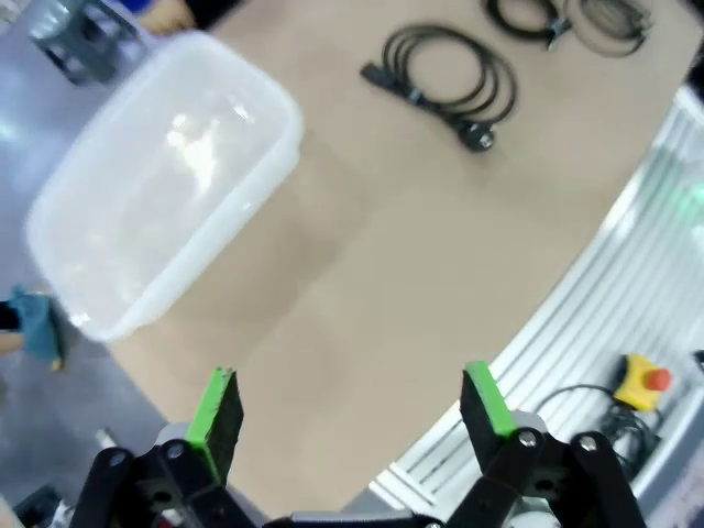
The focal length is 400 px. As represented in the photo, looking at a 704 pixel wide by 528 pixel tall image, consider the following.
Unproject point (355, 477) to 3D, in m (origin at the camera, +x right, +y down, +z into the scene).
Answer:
(0.007, 0.252, 0.444)

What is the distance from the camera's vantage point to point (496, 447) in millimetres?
100

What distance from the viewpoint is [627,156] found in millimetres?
458

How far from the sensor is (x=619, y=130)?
46.1 cm

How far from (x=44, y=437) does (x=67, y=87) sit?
68.27 inches

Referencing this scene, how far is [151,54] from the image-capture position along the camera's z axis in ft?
4.91

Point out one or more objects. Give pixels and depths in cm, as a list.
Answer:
- bin (144, 220): 47.5 cm
- plastic tub (288, 132): 36.3 cm

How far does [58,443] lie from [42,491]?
0.33 meters

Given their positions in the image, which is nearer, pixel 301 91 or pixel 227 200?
pixel 227 200

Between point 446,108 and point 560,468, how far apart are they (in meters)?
0.47

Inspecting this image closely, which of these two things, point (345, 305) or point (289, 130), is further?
point (345, 305)

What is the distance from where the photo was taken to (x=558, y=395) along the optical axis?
22.77 inches

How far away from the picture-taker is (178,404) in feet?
1.52

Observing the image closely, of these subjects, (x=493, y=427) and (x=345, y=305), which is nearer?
(x=493, y=427)

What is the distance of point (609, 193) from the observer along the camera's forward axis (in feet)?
1.49

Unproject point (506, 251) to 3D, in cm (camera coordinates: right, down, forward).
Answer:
(18.9, -2.5, 45.7)

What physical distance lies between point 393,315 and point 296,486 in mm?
248

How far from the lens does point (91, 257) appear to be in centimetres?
45.6
